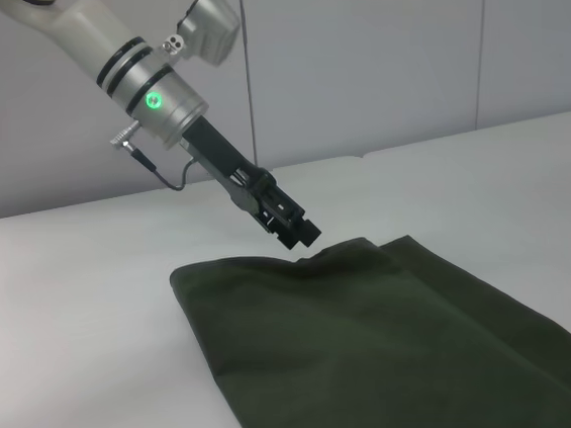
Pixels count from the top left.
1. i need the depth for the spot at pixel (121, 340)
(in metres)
0.505 m
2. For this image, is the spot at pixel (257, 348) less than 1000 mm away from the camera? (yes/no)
Yes
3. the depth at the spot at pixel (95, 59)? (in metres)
0.495 m
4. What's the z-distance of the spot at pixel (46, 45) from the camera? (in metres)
0.771 m
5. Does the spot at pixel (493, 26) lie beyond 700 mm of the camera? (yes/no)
Yes
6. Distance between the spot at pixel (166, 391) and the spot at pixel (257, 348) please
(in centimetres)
7.5 cm
